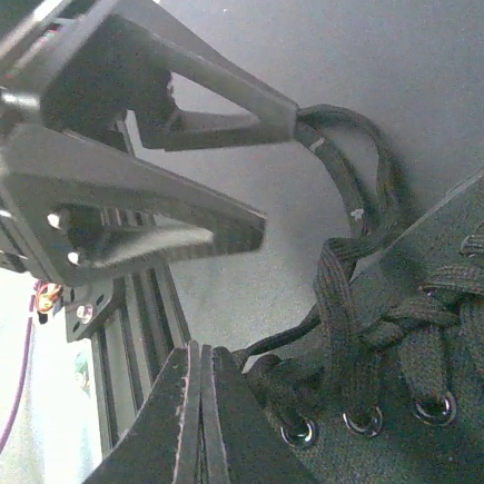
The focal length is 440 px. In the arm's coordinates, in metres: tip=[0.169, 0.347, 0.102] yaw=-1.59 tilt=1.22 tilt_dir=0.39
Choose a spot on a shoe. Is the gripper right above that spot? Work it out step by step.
Shoe: at (411, 375)
Going straight down, the gripper lands at: (290, 392)
Offset right in the picture: about 0.027 m
Offset up in the picture: about 0.002 m
Picture right, in the arm's axes = (cos(yaw), sin(yaw)) = (cos(-1.59), sin(-1.59)) = (-0.019, -1.000)
Picture up, in the arm's axes = (-sin(yaw), cos(yaw)) = (1.000, -0.019)
Move = offset right * picture right + offset up * picture up = 0.027 * (-0.019, -1.000) + 0.002 * (1.000, -0.019) = (0.001, -0.027) m
Goal = tip + move = (0.169, 0.347) + (0.001, -0.027) = (0.170, 0.320) m
Length of the move = sqrt(0.001^2 + (-0.027)^2) = 0.027 m
Lined up (within 0.02 m)? 0.027 >= 0.02, so no
